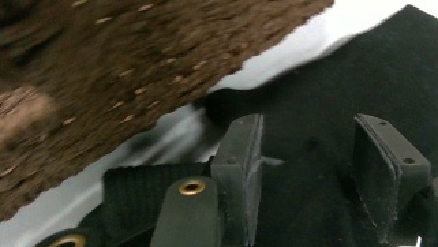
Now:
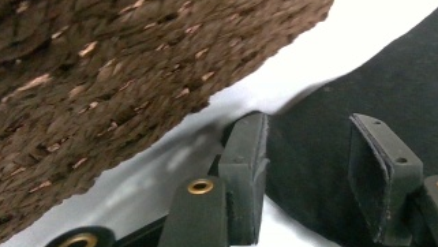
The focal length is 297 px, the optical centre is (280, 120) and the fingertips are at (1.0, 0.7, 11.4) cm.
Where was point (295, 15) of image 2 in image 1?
[311, 2]
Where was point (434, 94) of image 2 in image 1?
[386, 76]
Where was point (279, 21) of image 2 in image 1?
[299, 6]
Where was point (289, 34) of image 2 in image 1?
[304, 17]
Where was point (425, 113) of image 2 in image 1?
[377, 89]
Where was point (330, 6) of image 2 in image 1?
out of view
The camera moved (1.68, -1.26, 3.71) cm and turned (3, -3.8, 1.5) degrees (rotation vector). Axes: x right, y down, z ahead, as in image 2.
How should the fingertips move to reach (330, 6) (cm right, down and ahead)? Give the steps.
In image 1: out of view, so can't triangulate
Depth by eye ≈ 14.4 cm
Right of the camera = (x - centre x) × depth / focal length = (330 - 280) × 14.4 / 297 = 2.4 cm
Down from the camera = (y - centre y) × depth / focal length = (6 - 120) × 14.4 / 297 = -5.5 cm
From the fingertips = (right, down, depth) - fingertips = (2.4, -5.5, 14.4) - (1.0, 0.7, 11.4) = (1.4, -6.2, 3.0) cm
Between the fingers? no
